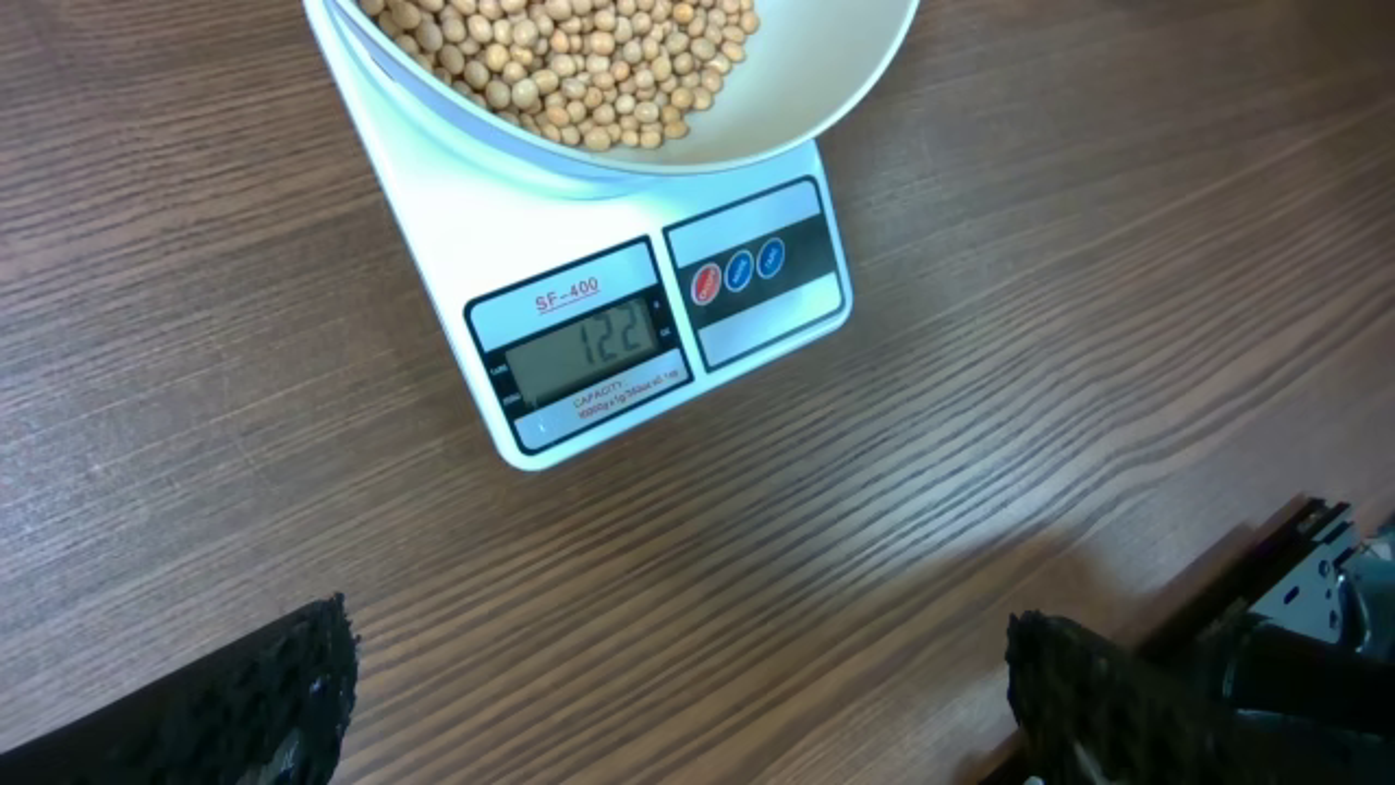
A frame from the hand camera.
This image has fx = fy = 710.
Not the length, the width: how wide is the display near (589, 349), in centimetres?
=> 2.2
